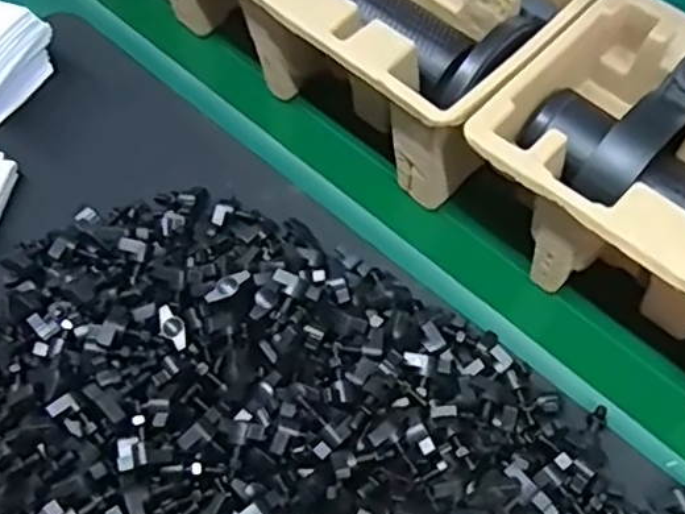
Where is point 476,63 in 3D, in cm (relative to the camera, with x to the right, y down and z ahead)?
(7.3, -10.3, 40.9)

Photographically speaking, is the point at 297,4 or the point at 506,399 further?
the point at 297,4

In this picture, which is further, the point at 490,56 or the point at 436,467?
the point at 490,56

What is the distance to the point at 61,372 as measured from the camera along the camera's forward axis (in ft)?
1.275

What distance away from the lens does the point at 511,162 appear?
1.236 ft

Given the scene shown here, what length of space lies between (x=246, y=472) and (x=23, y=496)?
0.110m

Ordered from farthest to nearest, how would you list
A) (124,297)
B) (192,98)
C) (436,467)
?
1. (192,98)
2. (124,297)
3. (436,467)

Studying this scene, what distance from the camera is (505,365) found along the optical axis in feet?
1.340

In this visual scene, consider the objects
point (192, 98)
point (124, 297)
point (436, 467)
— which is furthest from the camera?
point (192, 98)

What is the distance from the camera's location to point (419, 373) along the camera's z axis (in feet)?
1.285

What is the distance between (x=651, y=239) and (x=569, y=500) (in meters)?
0.132

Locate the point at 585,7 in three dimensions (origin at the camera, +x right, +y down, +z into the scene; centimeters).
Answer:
(13.8, -14.0, 42.8)

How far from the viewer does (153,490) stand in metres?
0.361

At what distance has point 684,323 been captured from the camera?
0.422 m

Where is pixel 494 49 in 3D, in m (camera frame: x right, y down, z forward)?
(0.082, -0.111, 0.408)

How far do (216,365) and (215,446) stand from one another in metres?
0.042

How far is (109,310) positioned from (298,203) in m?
0.138

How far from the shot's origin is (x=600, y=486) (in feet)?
1.224

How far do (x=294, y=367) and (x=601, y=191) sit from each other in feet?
0.596

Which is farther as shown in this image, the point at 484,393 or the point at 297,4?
the point at 297,4

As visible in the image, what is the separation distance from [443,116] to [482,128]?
0.023 metres

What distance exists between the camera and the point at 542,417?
388 mm

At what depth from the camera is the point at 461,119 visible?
393 mm
